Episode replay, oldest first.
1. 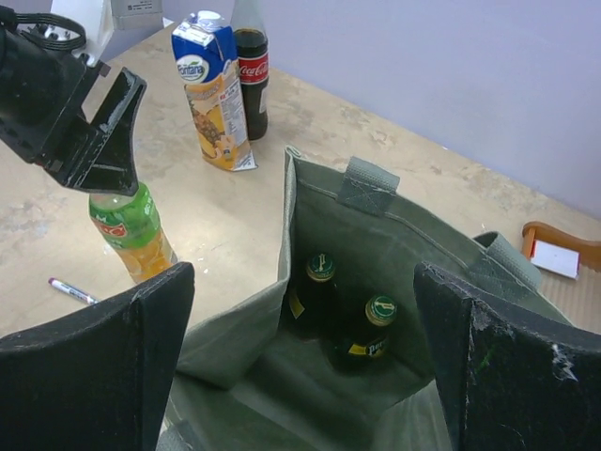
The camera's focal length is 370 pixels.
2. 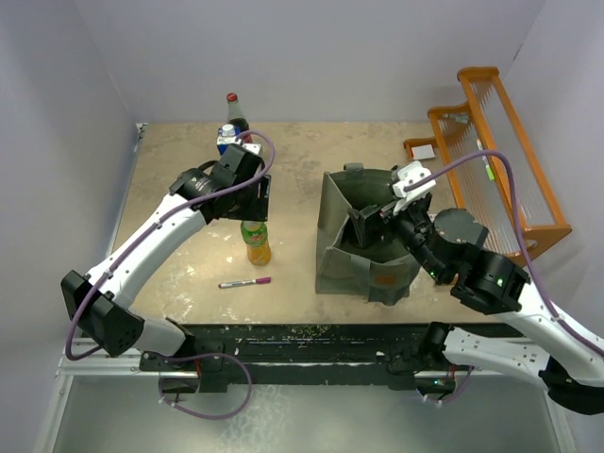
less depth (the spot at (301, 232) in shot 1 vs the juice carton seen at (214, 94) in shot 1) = the spot at (301, 232) in shot 1
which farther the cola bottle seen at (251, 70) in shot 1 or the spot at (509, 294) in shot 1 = the cola bottle seen at (251, 70) in shot 1
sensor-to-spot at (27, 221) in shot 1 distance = 55.6 cm
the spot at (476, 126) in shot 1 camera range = 67.3 cm
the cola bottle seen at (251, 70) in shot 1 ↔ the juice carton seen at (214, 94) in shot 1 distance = 8.7 cm
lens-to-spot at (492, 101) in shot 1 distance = 62.8 cm
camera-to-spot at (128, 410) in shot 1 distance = 9.6 cm
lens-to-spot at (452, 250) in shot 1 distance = 27.2 cm
